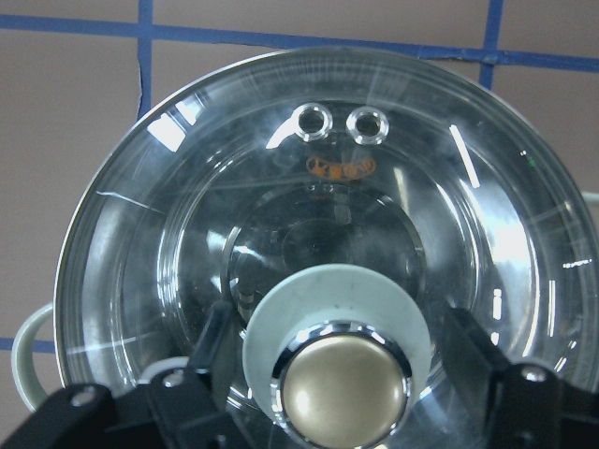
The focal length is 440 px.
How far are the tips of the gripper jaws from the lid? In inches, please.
2.5 inches from the fingertips.
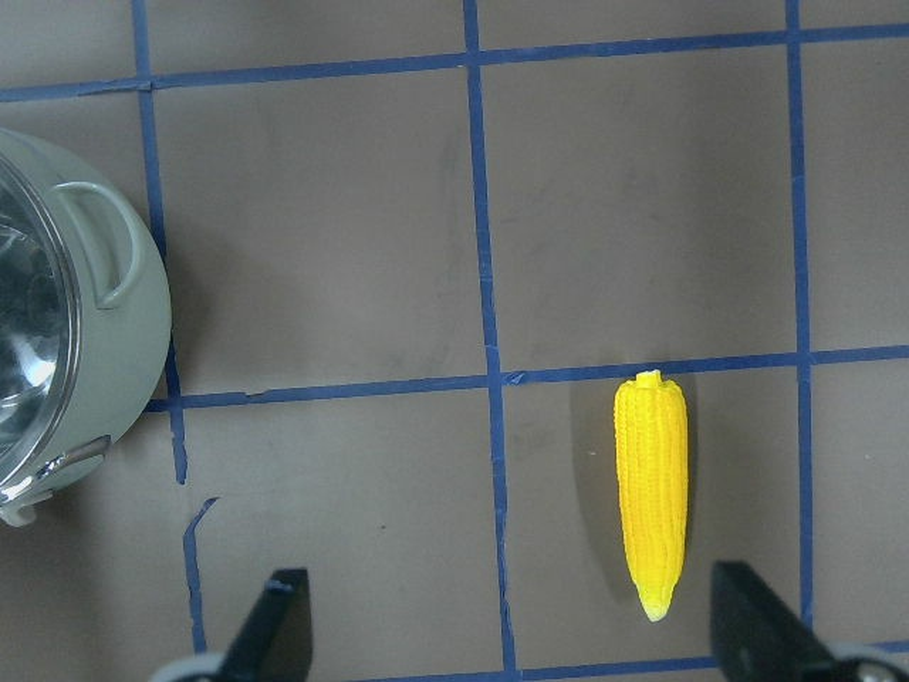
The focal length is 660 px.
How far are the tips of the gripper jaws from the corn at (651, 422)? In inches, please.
12.8 inches from the fingertips.
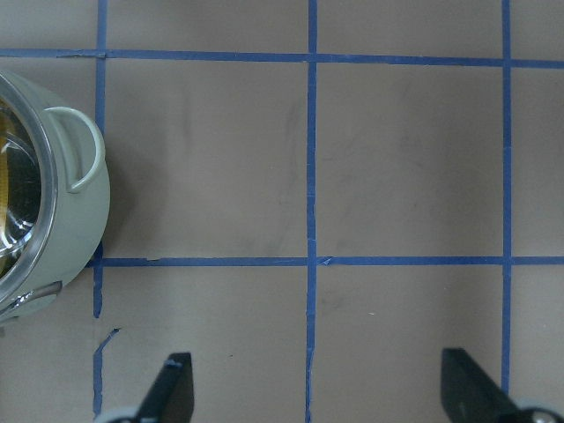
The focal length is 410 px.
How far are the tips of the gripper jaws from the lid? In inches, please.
15.5 inches from the fingertips.
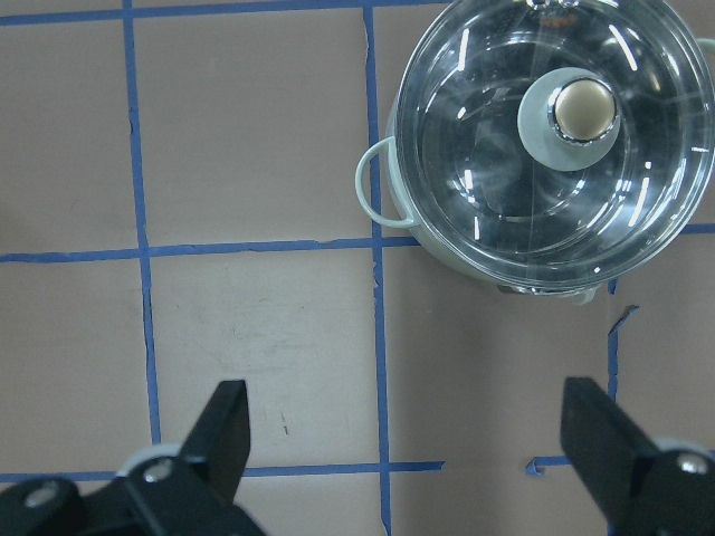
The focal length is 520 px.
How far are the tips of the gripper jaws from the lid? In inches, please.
9.7 inches from the fingertips.
